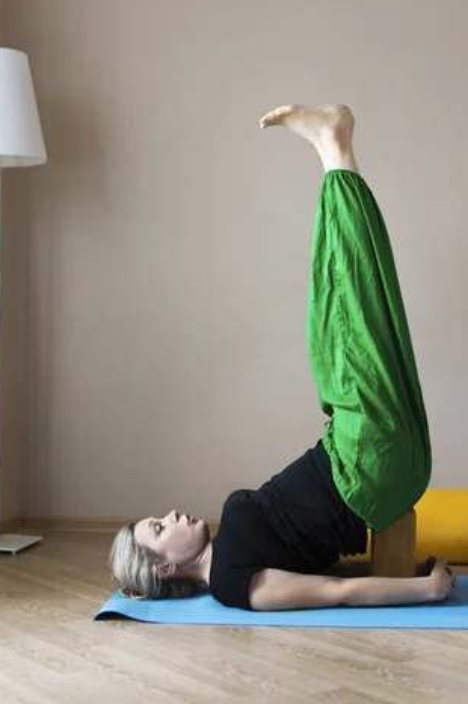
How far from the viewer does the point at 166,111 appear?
15.2 ft

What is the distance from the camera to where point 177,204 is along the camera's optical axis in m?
4.64

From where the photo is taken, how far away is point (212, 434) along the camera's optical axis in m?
4.63

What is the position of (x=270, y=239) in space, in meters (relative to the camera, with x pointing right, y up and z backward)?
(0.15, 0.44, -4.61)

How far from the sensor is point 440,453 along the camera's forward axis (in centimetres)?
454

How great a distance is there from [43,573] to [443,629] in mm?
1418

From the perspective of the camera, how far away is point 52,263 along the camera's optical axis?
185 inches

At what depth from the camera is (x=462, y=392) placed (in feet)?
14.8

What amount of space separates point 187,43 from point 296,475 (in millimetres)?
2093

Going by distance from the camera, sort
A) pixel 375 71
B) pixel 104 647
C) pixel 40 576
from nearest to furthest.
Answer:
1. pixel 104 647
2. pixel 40 576
3. pixel 375 71

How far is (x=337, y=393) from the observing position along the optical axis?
129 inches

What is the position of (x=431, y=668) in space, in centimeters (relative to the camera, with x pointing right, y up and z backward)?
(44, -71, -260)

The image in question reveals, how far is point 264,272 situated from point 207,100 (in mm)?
718

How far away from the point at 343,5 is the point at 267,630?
8.60 ft

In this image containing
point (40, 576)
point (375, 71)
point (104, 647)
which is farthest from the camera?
point (375, 71)

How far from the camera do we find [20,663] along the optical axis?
2673 mm

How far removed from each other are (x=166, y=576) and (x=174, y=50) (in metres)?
2.30

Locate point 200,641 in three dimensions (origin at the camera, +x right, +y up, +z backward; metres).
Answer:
(-0.08, -0.72, -2.88)

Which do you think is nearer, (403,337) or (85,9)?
(403,337)

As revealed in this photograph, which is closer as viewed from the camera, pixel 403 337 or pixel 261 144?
pixel 403 337

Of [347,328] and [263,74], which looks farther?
[263,74]

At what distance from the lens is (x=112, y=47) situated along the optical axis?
467cm

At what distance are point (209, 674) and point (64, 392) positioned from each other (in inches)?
90.1
